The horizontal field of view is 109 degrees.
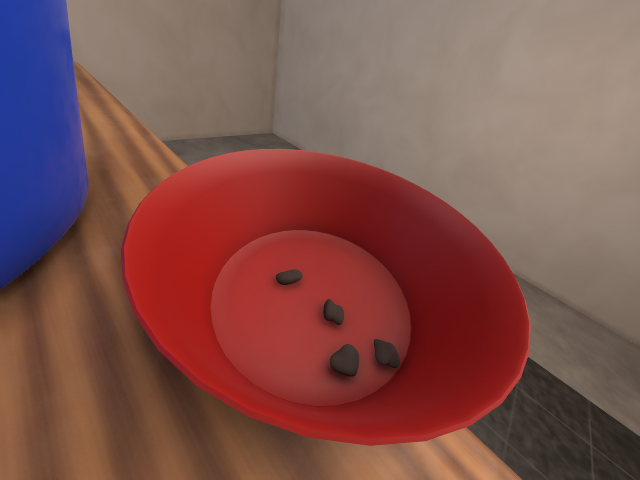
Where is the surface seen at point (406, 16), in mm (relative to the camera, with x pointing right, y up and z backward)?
(663, 1714, -1772)

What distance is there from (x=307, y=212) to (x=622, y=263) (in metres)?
2.218

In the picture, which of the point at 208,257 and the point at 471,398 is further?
the point at 208,257

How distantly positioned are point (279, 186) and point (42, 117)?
0.242 metres

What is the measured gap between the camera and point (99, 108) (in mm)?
641

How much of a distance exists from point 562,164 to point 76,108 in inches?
88.08

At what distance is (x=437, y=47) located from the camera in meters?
1.709

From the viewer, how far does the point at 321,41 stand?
2.319 metres

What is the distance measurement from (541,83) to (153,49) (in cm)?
294.6

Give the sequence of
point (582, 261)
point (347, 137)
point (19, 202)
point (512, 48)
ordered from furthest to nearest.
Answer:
point (347, 137)
point (582, 261)
point (512, 48)
point (19, 202)

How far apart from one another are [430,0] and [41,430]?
2560mm

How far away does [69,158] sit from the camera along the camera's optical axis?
10.72 inches

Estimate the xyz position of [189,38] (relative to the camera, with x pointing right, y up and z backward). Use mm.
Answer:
(-1199, 1852, -2124)

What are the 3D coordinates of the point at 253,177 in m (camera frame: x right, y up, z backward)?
(-0.092, 0.086, -0.320)

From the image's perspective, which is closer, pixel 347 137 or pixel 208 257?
pixel 208 257

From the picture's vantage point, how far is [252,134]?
3111mm

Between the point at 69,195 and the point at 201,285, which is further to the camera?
the point at 69,195

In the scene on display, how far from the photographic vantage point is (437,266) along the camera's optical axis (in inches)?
11.64

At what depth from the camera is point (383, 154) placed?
7.515 feet

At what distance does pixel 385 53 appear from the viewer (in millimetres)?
1961

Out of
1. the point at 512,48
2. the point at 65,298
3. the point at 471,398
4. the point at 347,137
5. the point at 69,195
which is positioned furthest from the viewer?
the point at 347,137

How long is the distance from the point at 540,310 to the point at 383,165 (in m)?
1.695

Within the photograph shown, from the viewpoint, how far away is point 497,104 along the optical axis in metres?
1.596
